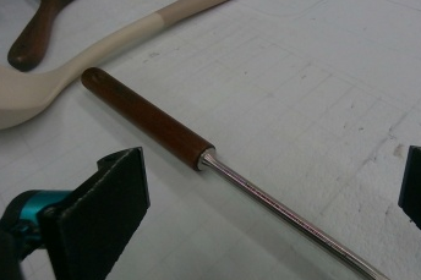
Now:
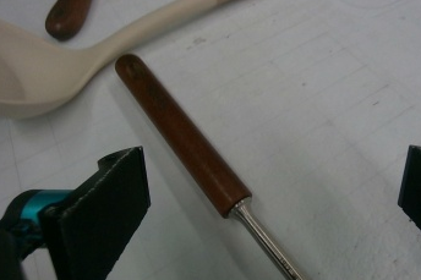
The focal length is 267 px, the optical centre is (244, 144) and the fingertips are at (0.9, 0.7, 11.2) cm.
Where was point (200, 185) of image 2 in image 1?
[169, 149]
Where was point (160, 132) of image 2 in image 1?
[130, 120]
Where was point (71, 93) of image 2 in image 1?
[42, 104]
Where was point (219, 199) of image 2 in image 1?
[188, 155]
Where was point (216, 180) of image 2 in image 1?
[182, 141]
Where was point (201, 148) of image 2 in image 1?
[167, 121]
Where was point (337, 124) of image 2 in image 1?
[276, 95]
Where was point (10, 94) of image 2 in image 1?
out of view
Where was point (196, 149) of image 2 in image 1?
[163, 123]
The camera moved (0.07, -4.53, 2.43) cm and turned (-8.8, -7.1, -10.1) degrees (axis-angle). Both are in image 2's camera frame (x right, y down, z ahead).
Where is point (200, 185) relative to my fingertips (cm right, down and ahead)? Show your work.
Match in image 1: (169, 149)
Lens distortion: small
Without the rotation = (169, 149) rotated by (8.8, 7.1, 10.1) degrees = (207, 98)
Disparity in y = 98 - 185 = -87 px
Pixels from centre = 98 - 144 = -46 px
Depth = (focal length * move down - pixels from centre * move ahead) / disparity = (267 * (-4.53) - (-46) * 2.43) / (-87) = (-1209.51 - (-111.78)) / (-87) = -1097.73 / (-87) = 12.6 cm
Right of the camera = (x - centre x) * depth / focal length = (200 - 244) * 12.6 / 267 = -2.1 cm
Down from the camera = (y - centre y) * depth / focal length = (185 - 144) * 12.6 / 267 = 1.9 cm
Offset = (right, down, depth) - fingertips = (-2.1, 1.9, 12.6) - (0.9, 0.7, 11.2) = (-3.0, 1.2, 1.4) cm
If I closed now, would that point be between the fingertips? maybe
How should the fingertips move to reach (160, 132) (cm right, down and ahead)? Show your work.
Match in image 1: (130, 120)
Lens distortion: small
Without the rotation = (130, 120) rotated by (8.8, 7.1, 10.1) degrees = (174, 63)
Disparity in y = 63 - 132 = -69 px
Pixels from centre = 63 - 144 = -81 px
Depth = (focal length * move down - pixels from centre * move ahead) / disparity = (267 * (-4.53) - (-81) * 2.43) / (-69) = (-1209.51 - (-196.83)) / (-69) = -1012.68 / (-69) = 14.7 cm
Right of the camera = (x - centre x) * depth / focal length = (160 - 244) * 14.7 / 267 = -4.6 cm
Down from the camera = (y - centre y) * depth / focal length = (132 - 144) * 14.7 / 267 = -0.7 cm
Offset = (right, down, depth) - fingertips = (-4.6, -0.7, 14.7) - (0.9, 0.7, 11.2) = (-5.5, -1.4, 3.5) cm
If I closed now, would that point be between the fingertips? no
